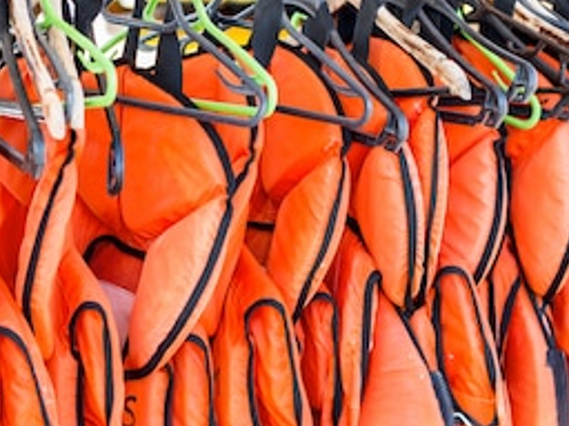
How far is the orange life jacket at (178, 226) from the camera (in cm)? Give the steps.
Opposite edges: (179, 114), (132, 378)
Real size ≈ 28.3 cm
Size in pixels = √((179 − 132)² + (378 − 114)²) = 268 px
Focal length ≈ 1670 px
Depth = focal length × real size / size in pixels = 1670 × 28.3 / 268 = 176.3 cm
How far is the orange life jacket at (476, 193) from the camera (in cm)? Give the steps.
Opposite edges: (484, 125), (476, 283)
Real size ≈ 18.5 cm
Size in pixels = √((484 − 476)² + (283 − 125)²) = 158 px
Depth = focal length × real size / size in pixels = 1670 × 18.5 / 158 = 195.5 cm
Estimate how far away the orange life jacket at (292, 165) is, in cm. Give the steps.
Opposite edges: (316, 71), (288, 308)
Real size ≈ 26.2 cm
Size in pixels = √((316 − 288)² + (308 − 71)²) = 239 px
Depth = focal length × real size / size in pixels = 1670 × 26.2 / 239 = 183.1 cm
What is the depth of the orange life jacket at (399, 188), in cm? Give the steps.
Opposite edges: (416, 64), (386, 296)
Real size ≈ 25.9 cm
Size in pixels = √((416 − 386)² + (296 − 64)²) = 234 px
Depth = focal length × real size / size in pixels = 1670 × 25.9 / 234 = 184.8 cm
